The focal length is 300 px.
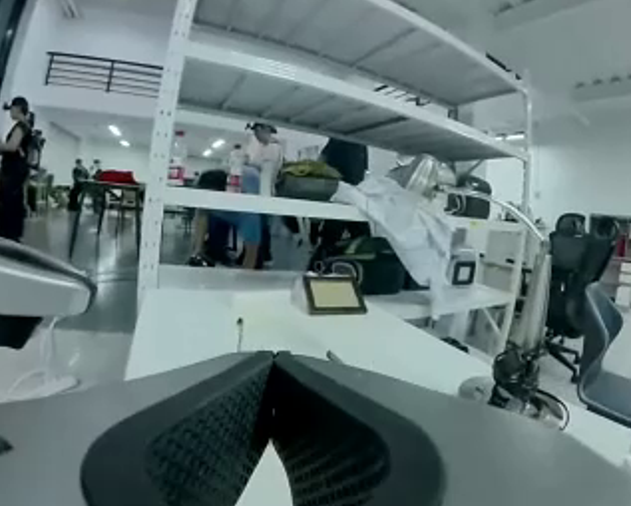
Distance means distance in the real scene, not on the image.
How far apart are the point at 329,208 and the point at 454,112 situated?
5.831 ft

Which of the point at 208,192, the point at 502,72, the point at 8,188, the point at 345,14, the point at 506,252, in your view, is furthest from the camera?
the point at 506,252

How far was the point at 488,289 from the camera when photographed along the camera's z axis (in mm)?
1805

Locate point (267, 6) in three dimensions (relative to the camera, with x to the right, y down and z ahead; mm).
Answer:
(-181, -1038, 1004)

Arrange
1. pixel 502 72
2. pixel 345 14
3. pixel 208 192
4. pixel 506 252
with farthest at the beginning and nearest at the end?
pixel 506 252, pixel 502 72, pixel 345 14, pixel 208 192

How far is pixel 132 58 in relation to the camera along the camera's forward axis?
475.7cm

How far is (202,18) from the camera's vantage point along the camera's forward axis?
1.078m

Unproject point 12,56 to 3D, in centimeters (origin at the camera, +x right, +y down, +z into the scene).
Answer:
(-557.7, -342.4, 314.0)

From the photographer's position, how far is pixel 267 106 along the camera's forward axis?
48.02 inches

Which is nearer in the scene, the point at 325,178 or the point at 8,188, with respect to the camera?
the point at 325,178

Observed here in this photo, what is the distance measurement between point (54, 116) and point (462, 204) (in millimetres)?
7138

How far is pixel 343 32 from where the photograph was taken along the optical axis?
119.5cm

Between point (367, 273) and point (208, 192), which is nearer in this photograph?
point (208, 192)

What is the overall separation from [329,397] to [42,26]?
7850 millimetres

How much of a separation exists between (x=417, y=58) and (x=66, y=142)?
21.122 ft

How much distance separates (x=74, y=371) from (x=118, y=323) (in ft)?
1.093

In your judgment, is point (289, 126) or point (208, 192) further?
point (289, 126)

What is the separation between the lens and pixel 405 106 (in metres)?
1.053

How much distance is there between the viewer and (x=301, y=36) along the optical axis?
1.254 metres

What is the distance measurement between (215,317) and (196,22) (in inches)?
54.45

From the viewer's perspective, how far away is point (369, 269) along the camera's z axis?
1.360m

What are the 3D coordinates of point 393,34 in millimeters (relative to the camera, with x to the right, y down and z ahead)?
(390, -989, 1162)

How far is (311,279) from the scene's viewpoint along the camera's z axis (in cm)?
78.8
